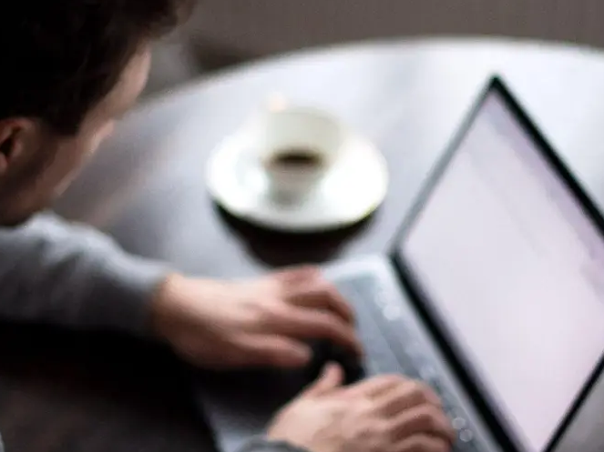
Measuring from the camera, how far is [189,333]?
4.41 ft

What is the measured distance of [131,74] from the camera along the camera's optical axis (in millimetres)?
1198

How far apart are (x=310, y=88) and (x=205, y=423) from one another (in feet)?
1.52

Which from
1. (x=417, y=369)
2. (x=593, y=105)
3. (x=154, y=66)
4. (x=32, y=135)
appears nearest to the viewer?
(x=32, y=135)

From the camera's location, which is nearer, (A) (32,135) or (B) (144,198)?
(A) (32,135)

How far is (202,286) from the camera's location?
1.38 m

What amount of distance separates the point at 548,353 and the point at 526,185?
14 cm

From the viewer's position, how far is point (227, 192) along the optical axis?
4.97 ft

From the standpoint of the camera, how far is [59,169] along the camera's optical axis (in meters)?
1.20

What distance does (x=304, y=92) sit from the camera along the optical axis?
1645mm

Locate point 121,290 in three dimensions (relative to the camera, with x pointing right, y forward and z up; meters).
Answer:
(-0.15, 1.37, -0.05)

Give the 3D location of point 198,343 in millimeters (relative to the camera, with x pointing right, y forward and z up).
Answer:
(-85, 1339, -96)

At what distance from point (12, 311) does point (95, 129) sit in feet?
0.81

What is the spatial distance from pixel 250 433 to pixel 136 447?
0.09 metres

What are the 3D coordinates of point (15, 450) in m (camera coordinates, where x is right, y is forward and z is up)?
(-0.22, 1.26, -0.17)

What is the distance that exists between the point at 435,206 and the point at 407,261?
0.18 feet

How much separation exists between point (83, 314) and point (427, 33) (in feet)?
3.78

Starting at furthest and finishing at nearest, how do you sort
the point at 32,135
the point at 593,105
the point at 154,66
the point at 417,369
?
the point at 154,66, the point at 593,105, the point at 417,369, the point at 32,135

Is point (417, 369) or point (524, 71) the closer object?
point (417, 369)

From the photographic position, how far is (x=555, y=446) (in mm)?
1248

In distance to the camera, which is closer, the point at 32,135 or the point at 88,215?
the point at 32,135

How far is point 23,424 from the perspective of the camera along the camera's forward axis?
4.22ft

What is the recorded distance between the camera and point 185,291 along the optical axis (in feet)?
4.49
